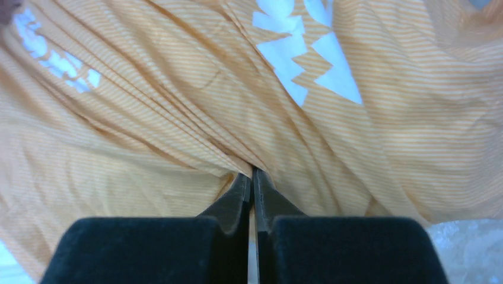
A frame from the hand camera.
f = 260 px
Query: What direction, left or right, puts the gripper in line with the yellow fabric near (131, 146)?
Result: left
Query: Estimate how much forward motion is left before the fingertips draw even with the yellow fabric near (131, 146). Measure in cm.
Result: 1 cm
